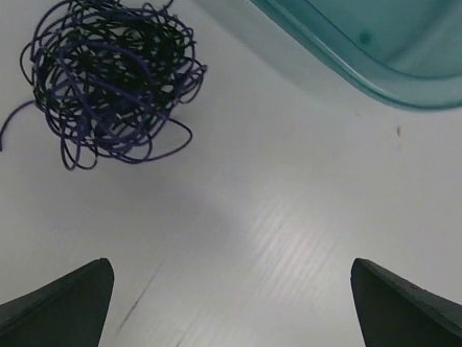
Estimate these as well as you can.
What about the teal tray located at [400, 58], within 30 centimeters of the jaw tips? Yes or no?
Yes.

